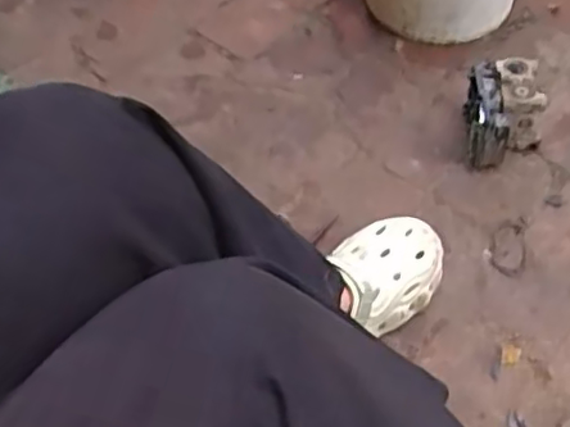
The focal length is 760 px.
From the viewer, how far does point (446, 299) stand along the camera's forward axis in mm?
839

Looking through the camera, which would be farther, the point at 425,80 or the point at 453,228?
the point at 425,80

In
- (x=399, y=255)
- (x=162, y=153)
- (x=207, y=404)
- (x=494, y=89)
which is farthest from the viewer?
(x=494, y=89)

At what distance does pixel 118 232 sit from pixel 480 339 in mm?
536

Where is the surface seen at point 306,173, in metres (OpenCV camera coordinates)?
(0.029, -0.051, 1.011)

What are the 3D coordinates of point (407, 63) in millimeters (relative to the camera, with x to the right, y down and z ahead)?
(177, -215, 1104)

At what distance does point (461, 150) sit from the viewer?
95.5 centimetres

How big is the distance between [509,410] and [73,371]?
0.543 m

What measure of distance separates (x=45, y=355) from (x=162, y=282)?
61 millimetres

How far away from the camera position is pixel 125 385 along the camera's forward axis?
0.345 meters

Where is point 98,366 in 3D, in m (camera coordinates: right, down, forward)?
(-0.082, 0.069, 0.349)

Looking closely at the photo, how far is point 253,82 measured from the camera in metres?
1.112

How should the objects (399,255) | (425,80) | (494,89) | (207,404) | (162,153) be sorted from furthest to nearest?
(425,80) → (494,89) → (399,255) → (162,153) → (207,404)

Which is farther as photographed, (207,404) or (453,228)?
(453,228)

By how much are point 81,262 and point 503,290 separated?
1.946 ft

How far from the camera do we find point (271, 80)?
3.730 ft

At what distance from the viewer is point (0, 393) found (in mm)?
361

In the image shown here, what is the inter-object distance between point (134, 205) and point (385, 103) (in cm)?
72.7

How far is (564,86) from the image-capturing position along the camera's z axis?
101.3 centimetres

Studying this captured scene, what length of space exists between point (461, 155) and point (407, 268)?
226 mm

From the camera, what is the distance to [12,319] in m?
0.356

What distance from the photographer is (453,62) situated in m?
1.069

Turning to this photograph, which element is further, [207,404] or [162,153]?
[162,153]
